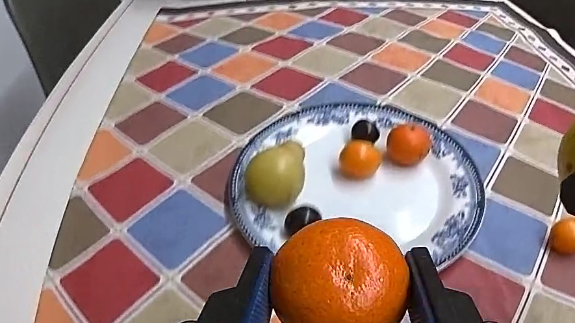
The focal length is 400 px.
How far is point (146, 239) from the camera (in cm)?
29.6
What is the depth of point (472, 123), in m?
0.433
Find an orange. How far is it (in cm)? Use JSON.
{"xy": [338, 276], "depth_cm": 9.8}
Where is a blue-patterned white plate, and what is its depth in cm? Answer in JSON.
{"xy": [432, 203], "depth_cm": 33.7}
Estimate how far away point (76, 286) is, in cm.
25.4
